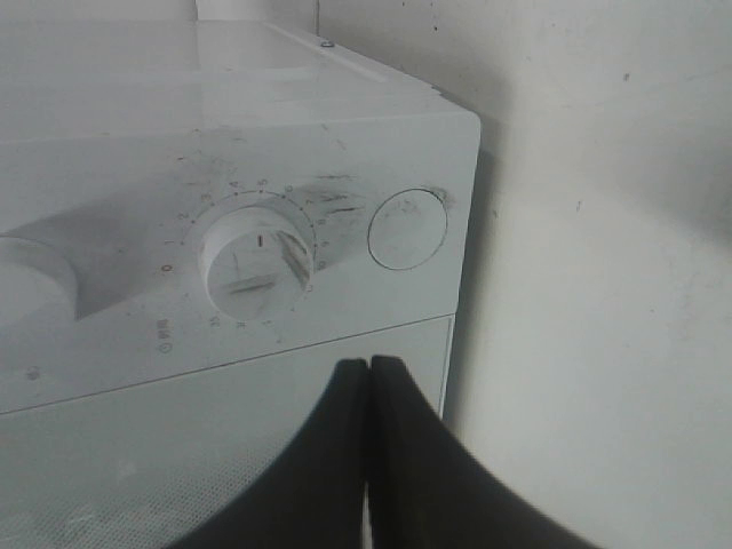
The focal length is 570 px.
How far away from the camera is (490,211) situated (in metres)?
0.253

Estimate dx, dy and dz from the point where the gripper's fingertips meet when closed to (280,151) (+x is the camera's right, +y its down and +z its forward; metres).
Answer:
(-0.029, -0.065, 0.071)

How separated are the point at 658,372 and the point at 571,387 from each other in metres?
0.043

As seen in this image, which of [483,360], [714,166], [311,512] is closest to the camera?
[311,512]

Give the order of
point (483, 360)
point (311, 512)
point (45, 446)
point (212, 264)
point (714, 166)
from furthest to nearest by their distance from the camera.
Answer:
point (483, 360), point (45, 446), point (212, 264), point (714, 166), point (311, 512)

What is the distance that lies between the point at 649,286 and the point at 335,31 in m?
0.295

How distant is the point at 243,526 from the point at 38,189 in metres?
0.141

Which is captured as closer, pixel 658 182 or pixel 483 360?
pixel 658 182

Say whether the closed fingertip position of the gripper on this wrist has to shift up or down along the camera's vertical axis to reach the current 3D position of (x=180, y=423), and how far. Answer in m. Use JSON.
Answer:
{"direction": "down", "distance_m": 0.035}

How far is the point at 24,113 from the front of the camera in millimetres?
181

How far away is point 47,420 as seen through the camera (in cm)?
19.9

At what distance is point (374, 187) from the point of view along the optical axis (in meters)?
0.211

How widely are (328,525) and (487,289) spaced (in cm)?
20.9

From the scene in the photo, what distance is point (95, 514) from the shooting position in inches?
8.85

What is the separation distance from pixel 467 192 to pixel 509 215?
0.077ft

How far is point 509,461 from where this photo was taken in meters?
0.264

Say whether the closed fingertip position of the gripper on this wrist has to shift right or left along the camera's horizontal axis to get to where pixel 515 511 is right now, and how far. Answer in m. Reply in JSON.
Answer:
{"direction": "right", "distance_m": 0.017}

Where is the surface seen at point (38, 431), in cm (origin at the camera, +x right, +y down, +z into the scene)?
(-11.3, 6.2, 20.0)

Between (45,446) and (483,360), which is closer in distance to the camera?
(45,446)

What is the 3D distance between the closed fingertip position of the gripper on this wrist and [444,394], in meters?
0.165

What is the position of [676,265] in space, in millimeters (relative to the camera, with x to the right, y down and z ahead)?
(91, 4, 170)

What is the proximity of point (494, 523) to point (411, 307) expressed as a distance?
0.181 m

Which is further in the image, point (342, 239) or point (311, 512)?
point (342, 239)

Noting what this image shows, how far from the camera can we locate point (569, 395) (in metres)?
0.221

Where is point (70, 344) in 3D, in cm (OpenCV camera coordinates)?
(-9.7, 3.0, 19.0)

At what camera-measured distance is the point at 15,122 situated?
0.566 ft

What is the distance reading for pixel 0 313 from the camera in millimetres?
161
